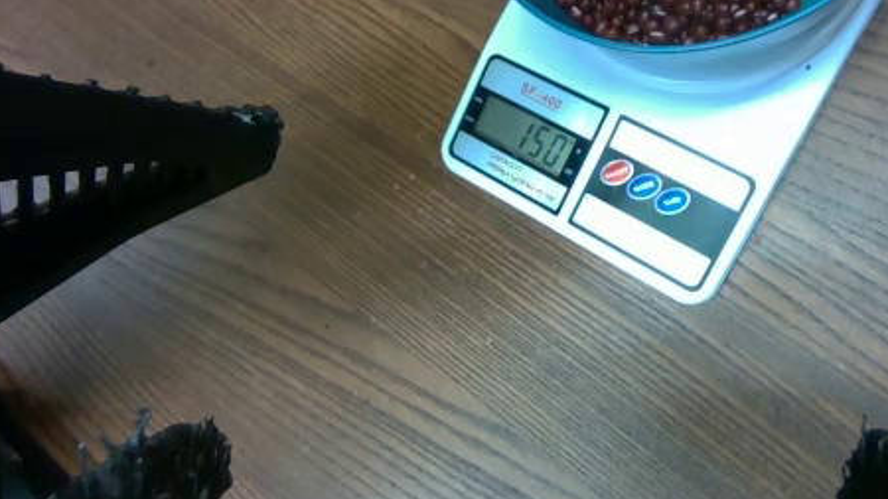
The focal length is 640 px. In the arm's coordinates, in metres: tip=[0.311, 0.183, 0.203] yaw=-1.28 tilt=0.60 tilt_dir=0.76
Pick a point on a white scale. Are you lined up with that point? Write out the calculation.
White scale: pixel (632, 142)
Spot straight below the gripper: (676, 344)
Offset right in the image ≈ -0.016 m
Offset up in the image ≈ 0.092 m
Image right, in the arm's axes = (cos(yaw), sin(yaw)) = (cos(-1.28), sin(-1.28)) = (0.287, -0.958)
Image up, in the arm's axes = (-sin(yaw), cos(yaw)) = (0.958, 0.287)
Move = offset right · image right + offset up · image up = -0.016 · (0.287, -0.958) + 0.092 · (0.958, 0.287) = (0.084, 0.042) m
Target = tip + move = (0.311, 0.183) + (0.084, 0.042) = (0.395, 0.225) m
Distance to move = √(0.084² + 0.042²) = 0.094 m
Lined up (within 0.02 m)? 0.094 ≥ 0.02, so no
